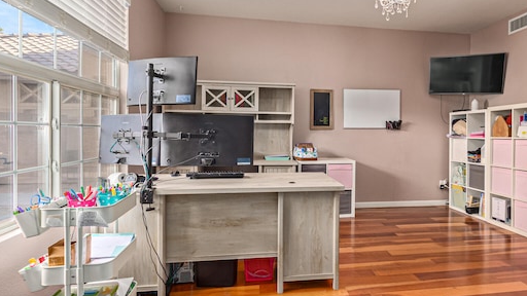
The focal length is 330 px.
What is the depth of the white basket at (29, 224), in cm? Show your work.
Edges: (25, 209), (32, 237)
Real size ≈ 13.1 cm
Size in the image = √((32 − 25)² + (237 − 209)²) = 29 px
Distance from the camera = focal length × real size ÷ size in the image = 330 × 13.1 ÷ 29 = 149.1 cm
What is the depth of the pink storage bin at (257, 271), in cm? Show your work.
Edges: (243, 270), (275, 270)
Real size ≈ 24.4 cm
Size in the image = 275 − 243 = 32 px
Distance from the camera = focal length × real size ÷ size in the image = 330 × 24.4 ÷ 32 = 251.6 cm
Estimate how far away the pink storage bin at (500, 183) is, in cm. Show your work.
Edges: (501, 167), (501, 195)
Real size ≈ 35.0 cm
Size in the image = 195 − 167 = 28 px
Distance from the camera = focal length × real size ÷ size in the image = 330 × 35.0 ÷ 28 = 412.5 cm
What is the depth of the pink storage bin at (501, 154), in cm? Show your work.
Edges: (501, 138), (501, 166)
Real size ≈ 34.8 cm
Size in the image = 166 − 138 = 28 px
Distance from the camera = focal length × real size ÷ size in the image = 330 × 34.8 ÷ 28 = 410.1 cm
